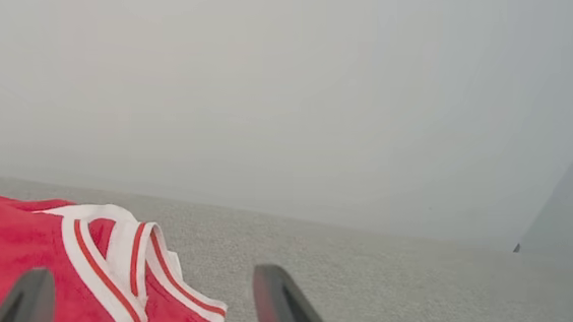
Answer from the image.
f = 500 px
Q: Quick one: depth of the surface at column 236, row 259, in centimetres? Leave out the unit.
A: 35
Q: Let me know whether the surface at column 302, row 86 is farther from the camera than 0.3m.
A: yes
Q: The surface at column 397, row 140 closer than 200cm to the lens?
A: yes
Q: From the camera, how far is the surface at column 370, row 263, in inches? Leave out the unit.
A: 15
